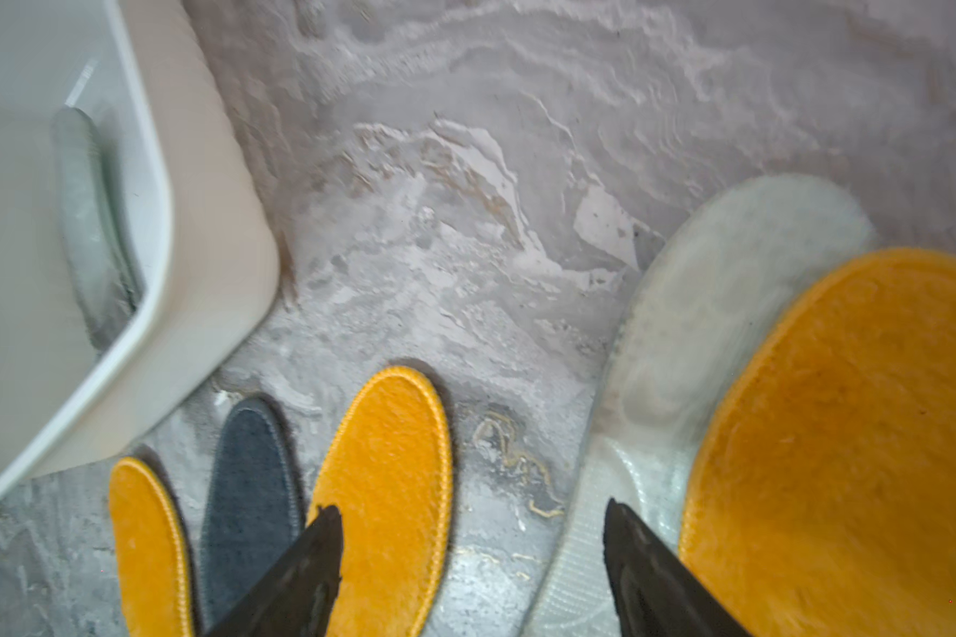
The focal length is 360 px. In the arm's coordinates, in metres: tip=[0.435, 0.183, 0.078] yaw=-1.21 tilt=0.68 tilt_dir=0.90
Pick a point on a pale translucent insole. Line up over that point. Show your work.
Pale translucent insole: pixel (777, 230)
Spot straight below the gripper: (541, 461)
Offset right in the picture: about 0.085 m
Offset up in the picture: about 0.081 m
Picture right, in the arm's axes = (cos(yaw), sin(yaw)) = (cos(-1.21), sin(-1.21)) = (0.353, -0.936)
Picture up, in the arm's axes = (-sin(yaw), cos(yaw)) = (0.936, 0.353)
Move = offset right * picture right + offset up * picture up = 0.085 * (0.353, -0.936) + 0.081 * (0.936, 0.353) = (0.106, -0.051) m
Target = tip + move = (0.435, 0.183) + (0.106, -0.051) = (0.541, 0.132) m
Distance to move = sqrt(0.106^2 + (-0.051)^2) = 0.118 m
Lined up to begin with (within 0.02 m)? 0.118 >= 0.02, so no
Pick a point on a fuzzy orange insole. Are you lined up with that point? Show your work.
Fuzzy orange insole: pixel (385, 478)
Spot straight below the gripper: (541, 461)
Offset right in the picture: about -0.075 m
Offset up in the picture: about -0.014 m
Picture right, in the arm's axes = (cos(yaw), sin(yaw)) = (cos(-1.21), sin(-1.21)) = (0.353, -0.936)
Picture up, in the arm's axes = (-sin(yaw), cos(yaw)) = (0.936, 0.353)
Move = offset right * picture right + offset up * picture up = -0.075 * (0.353, -0.936) + (-0.014) * (0.936, 0.353) = (-0.040, 0.065) m
Target = tip + move = (0.435, 0.183) + (-0.040, 0.065) = (0.395, 0.248) m
Distance to move = sqrt((-0.040)^2 + 0.065^2) = 0.076 m
Lined up (within 0.02 m)? 0.076 >= 0.02, so no
